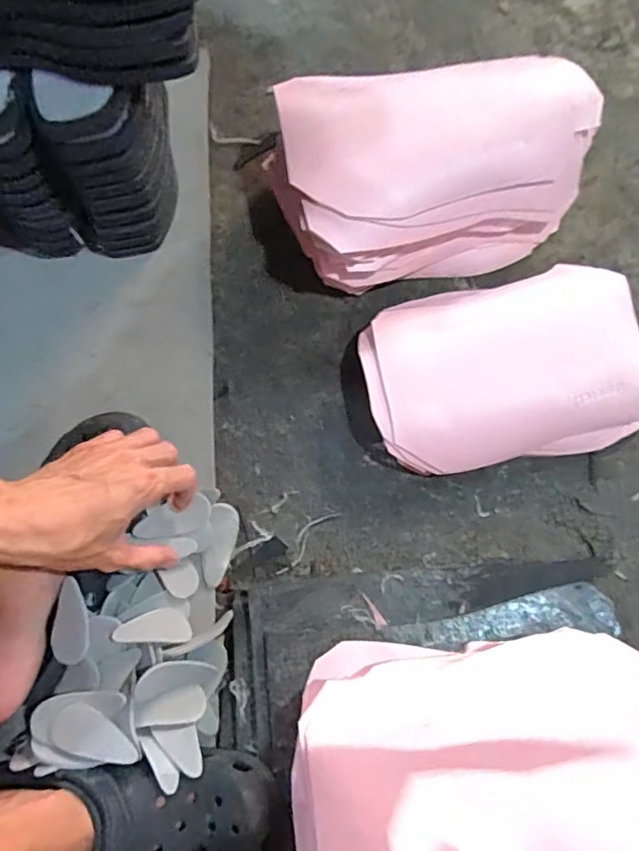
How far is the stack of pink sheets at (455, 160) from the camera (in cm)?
57.0
